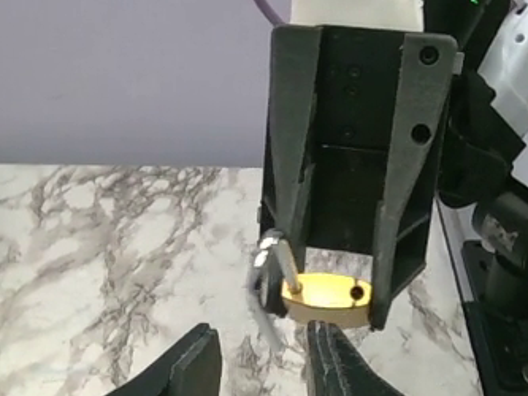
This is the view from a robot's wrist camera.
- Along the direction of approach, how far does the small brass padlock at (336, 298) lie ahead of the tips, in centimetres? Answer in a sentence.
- Ignoring sideways offset, the small brass padlock at (336, 298) is ahead of the fingertips along the tool axis by 4.2 centimetres.
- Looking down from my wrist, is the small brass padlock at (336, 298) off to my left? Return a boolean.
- False
